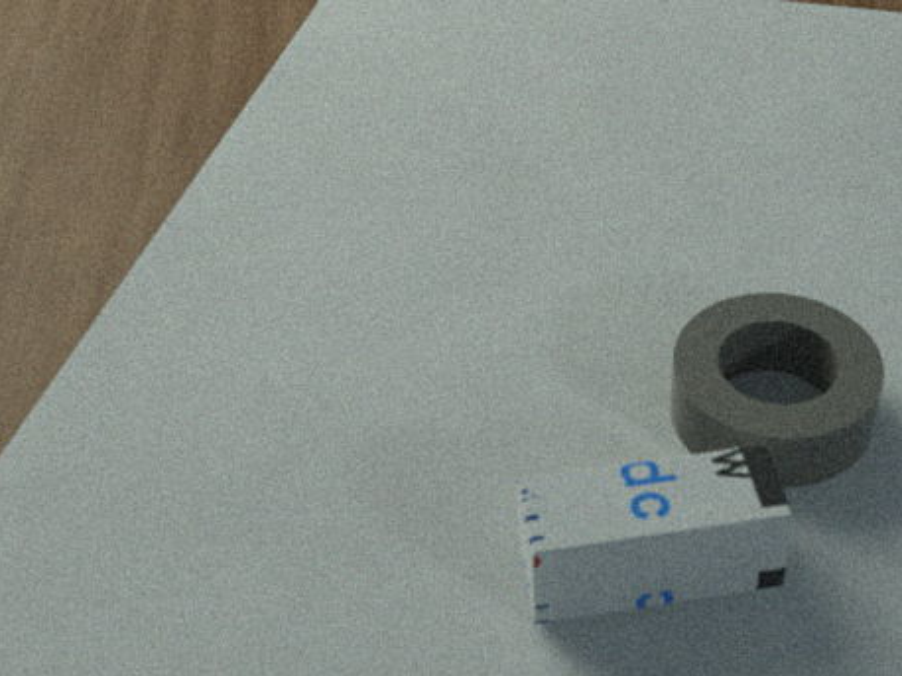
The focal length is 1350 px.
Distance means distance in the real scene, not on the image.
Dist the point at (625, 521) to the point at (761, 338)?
9 centimetres.
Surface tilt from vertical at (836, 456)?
0 deg.
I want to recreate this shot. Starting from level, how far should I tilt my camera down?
43 deg.
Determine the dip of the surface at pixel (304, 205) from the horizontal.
0 deg.
